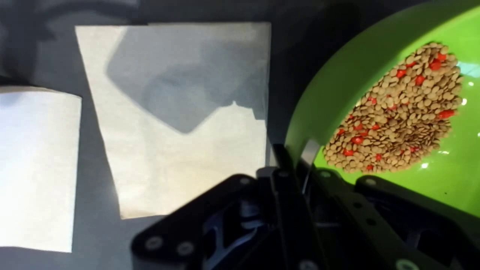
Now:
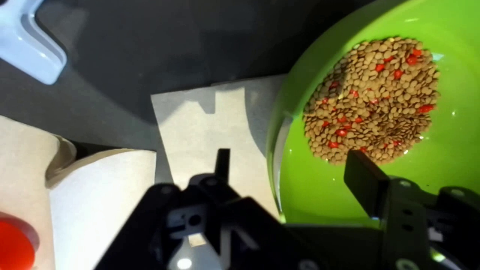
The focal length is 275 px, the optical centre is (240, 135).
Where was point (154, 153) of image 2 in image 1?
[79, 99]
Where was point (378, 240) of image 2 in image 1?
on the gripper
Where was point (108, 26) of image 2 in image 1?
out of view
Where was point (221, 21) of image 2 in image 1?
out of view
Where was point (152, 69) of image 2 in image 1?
out of view
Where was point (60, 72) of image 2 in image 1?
out of view
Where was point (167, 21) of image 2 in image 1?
out of view
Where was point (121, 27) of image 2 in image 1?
out of view
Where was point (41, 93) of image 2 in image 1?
out of view
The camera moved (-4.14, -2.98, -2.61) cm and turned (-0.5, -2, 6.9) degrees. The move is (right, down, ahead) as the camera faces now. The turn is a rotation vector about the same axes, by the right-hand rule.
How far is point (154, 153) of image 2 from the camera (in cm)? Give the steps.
In image 1: (79, 99)
Lens distortion: small
With the camera's turn undone = (79, 99) rotated by (0.5, 2, -6.9) degrees = (88, 116)
Disparity in x = 88 - 154 = -66 px
Pixels from centre = 88 - 240 = -152 px
Depth = (focal length * move right - pixels from centre * move ahead) / disparity = (275 * (-4.14) - (-152) * (-2.61)) / (-66) = (-1138.5 - 396.72) / (-66) = -1535.22 / (-66) = 23.3 cm
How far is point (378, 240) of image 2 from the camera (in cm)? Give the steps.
In image 1: it moves with the camera, so can't triangulate
Depth by eye: about 8.9 cm
